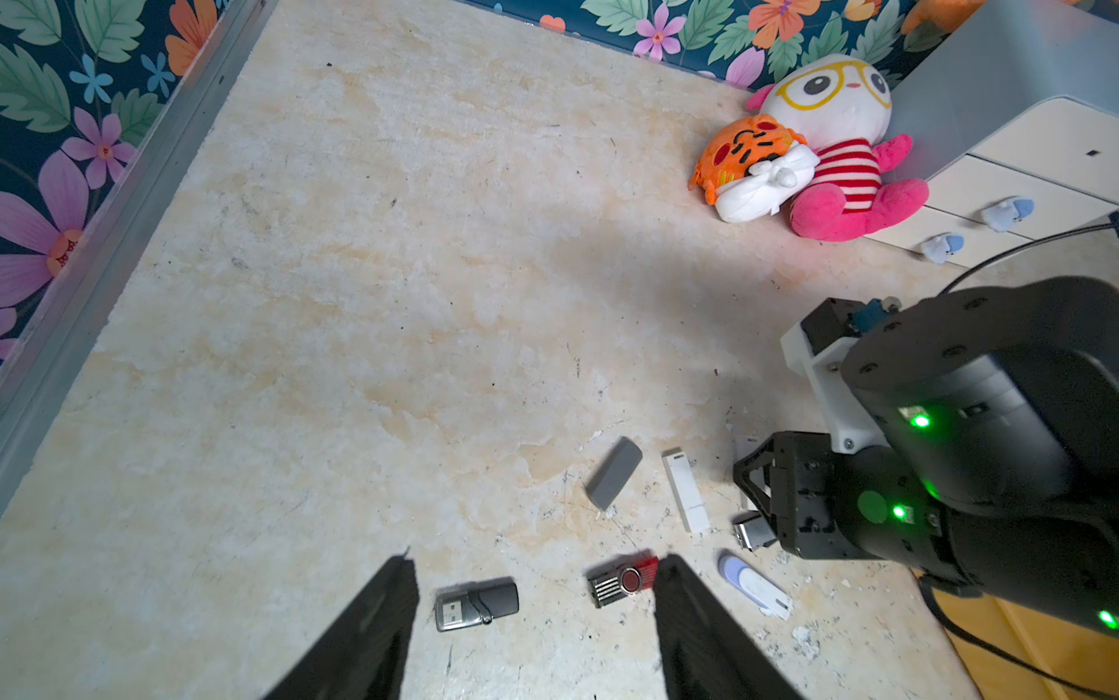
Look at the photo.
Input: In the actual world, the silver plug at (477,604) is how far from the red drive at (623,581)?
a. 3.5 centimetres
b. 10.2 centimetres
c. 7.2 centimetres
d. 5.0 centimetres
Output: b
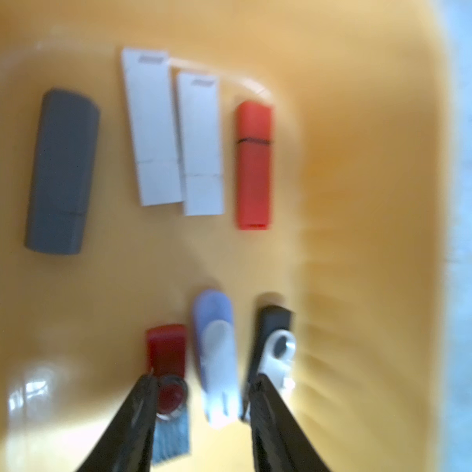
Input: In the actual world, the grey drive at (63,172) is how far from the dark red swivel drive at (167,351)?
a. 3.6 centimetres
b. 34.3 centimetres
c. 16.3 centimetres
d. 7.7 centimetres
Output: d
